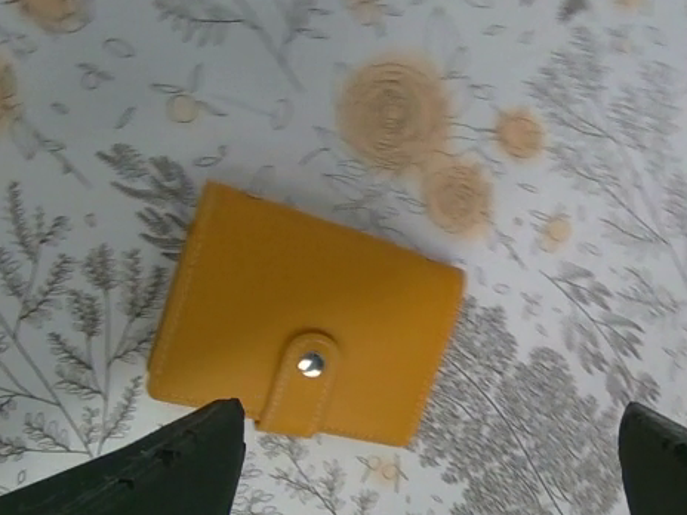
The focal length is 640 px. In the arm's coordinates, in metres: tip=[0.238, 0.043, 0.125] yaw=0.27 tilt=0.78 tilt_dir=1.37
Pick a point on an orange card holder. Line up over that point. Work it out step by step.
Orange card holder: at (313, 311)
Going straight down, the gripper lands at: (324, 340)
Gap right in the picture ≈ -0.003 m
Gap up in the picture ≈ 0.010 m
Picture right, in the arm's axes = (cos(yaw), sin(yaw)) = (cos(0.27), sin(0.27)) = (0.964, 0.267)
Picture up, in the arm's axes = (-sin(yaw), cos(yaw)) = (-0.267, 0.964)
Move = gap right × picture right + gap up × picture up = -0.003 × (0.964, 0.267) + 0.010 × (-0.267, 0.964) = (-0.006, 0.009) m
Target = tip + move = (0.238, 0.043) + (-0.006, 0.009) = (0.232, 0.052) m
Length of the move = √((-0.006)² + 0.009²) = 0.011 m
Lined up to begin with (within 0.02 m)? 0.011 < 0.02, so yes
